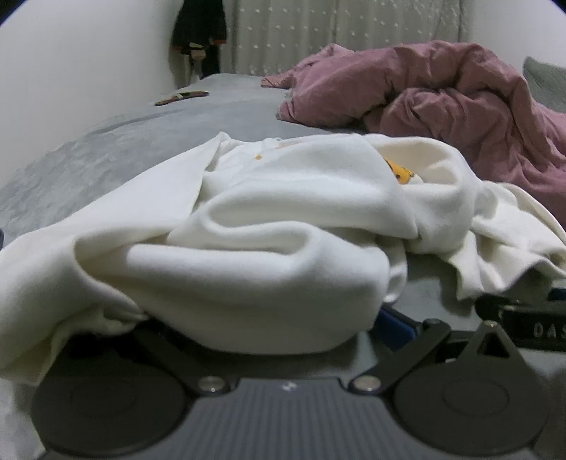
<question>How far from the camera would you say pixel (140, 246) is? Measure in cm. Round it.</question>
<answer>About 8 centimeters</answer>
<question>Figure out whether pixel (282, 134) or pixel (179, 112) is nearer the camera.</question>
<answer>Pixel (282, 134)</answer>
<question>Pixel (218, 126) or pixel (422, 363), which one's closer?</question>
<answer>Pixel (422, 363)</answer>
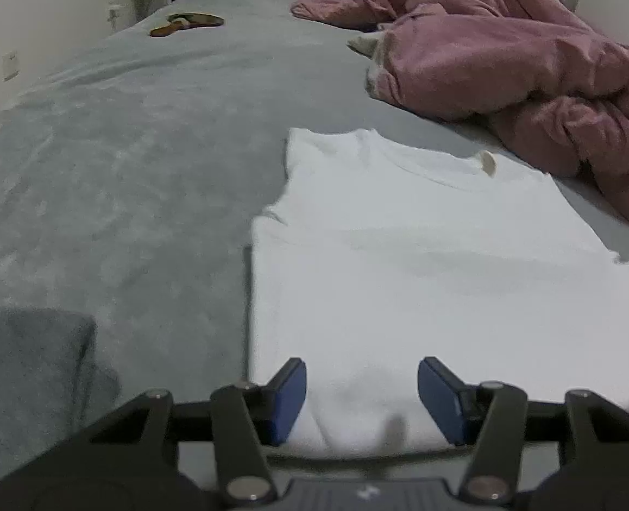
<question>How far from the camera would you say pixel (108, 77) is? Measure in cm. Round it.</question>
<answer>About 43 centimeters</answer>
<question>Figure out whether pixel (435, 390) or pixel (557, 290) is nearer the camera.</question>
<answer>Pixel (435, 390)</answer>
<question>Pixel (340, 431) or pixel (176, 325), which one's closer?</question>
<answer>Pixel (340, 431)</answer>
